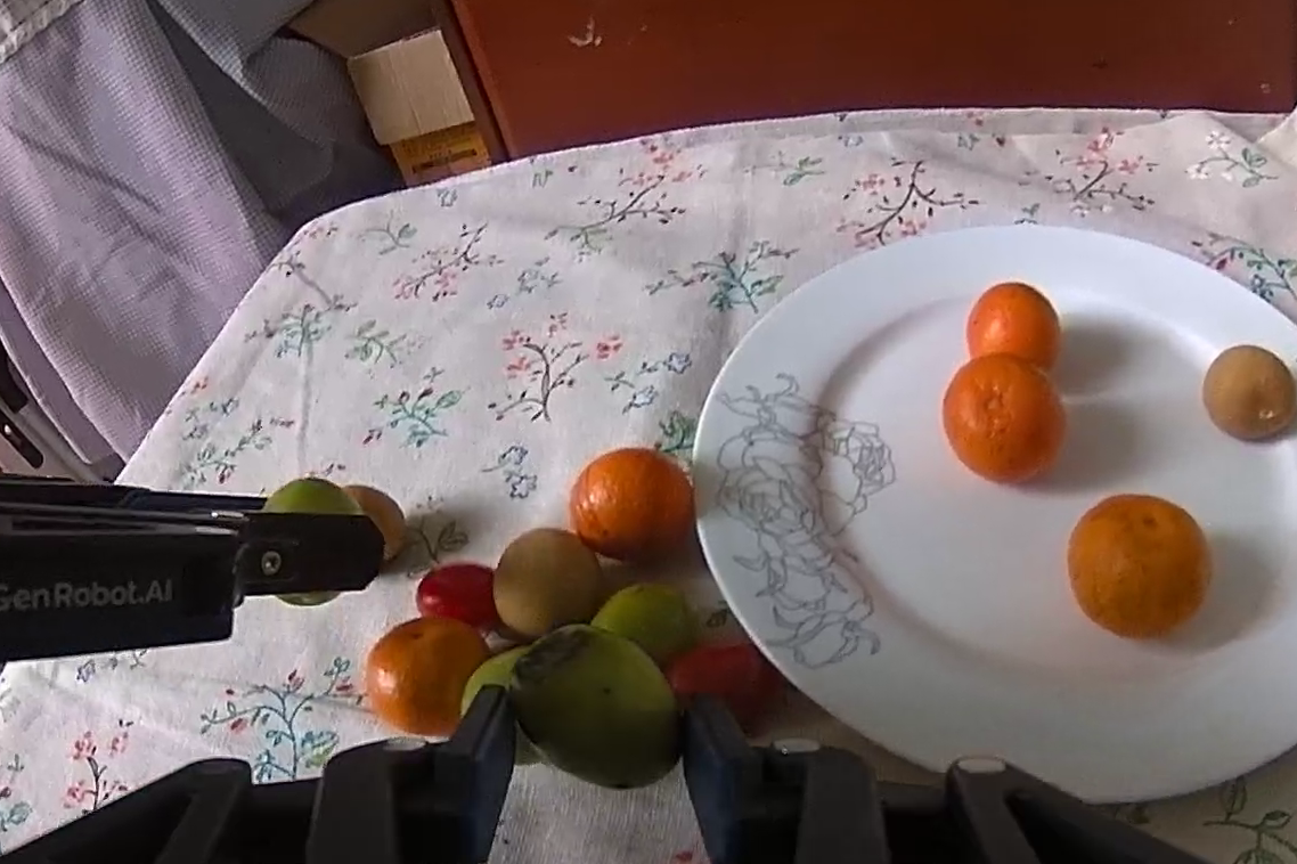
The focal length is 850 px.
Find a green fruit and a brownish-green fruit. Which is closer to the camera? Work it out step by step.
Green fruit: at (595, 701), depth: about 13.5 cm
Brownish-green fruit: at (551, 584), depth: about 21.4 cm
Depths: 13.5 < 21.4
Closer to the camera: green fruit
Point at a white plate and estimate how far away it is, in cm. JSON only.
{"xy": [899, 584], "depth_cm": 20.2}
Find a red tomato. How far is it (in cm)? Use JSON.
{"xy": [449, 588], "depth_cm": 22.9}
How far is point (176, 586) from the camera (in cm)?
12.5
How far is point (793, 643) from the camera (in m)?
0.189
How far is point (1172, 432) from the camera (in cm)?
20.4
